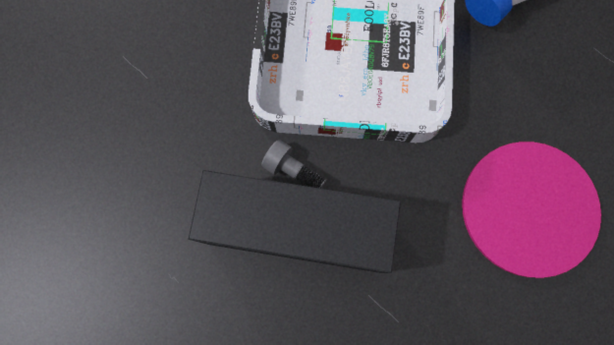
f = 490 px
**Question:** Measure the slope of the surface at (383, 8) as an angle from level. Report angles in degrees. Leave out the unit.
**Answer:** 0

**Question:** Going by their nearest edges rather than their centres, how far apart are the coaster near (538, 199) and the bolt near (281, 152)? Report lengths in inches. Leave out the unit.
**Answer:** 4

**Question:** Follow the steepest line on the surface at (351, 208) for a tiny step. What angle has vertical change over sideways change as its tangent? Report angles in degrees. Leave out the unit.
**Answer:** 0

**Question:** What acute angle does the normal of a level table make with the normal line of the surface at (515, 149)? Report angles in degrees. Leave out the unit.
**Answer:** 0

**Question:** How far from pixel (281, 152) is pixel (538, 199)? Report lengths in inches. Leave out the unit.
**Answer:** 7

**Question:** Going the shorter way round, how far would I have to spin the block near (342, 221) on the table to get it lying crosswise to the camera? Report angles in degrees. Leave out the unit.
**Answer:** 9

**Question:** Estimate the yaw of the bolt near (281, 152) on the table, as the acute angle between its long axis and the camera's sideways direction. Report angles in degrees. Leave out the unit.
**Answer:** 34

